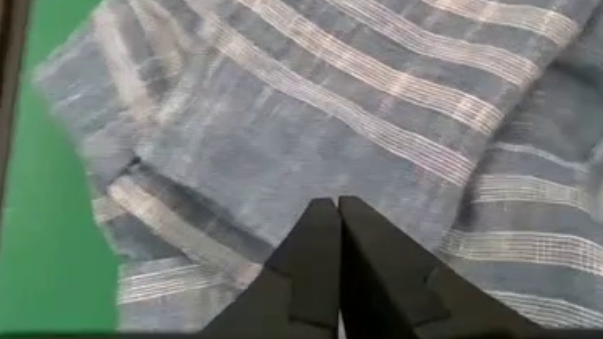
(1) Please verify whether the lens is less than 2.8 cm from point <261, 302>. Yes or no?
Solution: no
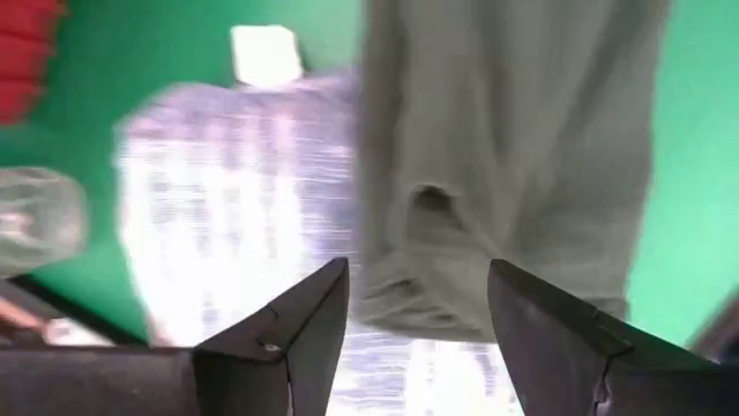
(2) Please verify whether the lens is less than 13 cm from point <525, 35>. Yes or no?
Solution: no
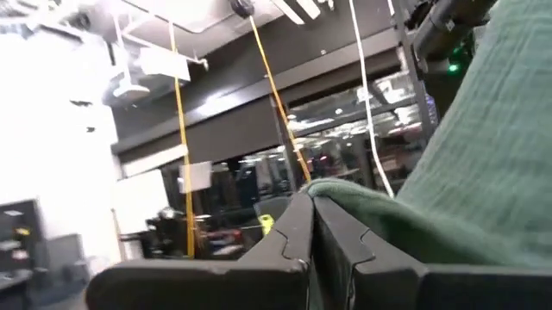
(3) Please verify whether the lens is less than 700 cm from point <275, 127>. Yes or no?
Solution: yes
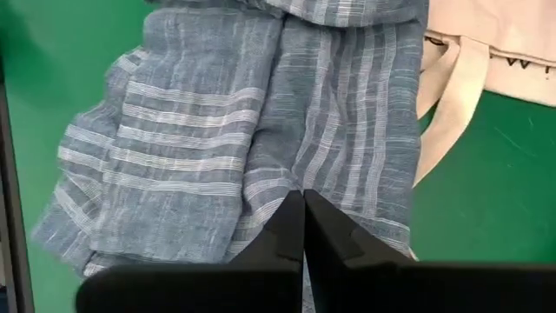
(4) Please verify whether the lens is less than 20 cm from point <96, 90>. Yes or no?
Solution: no
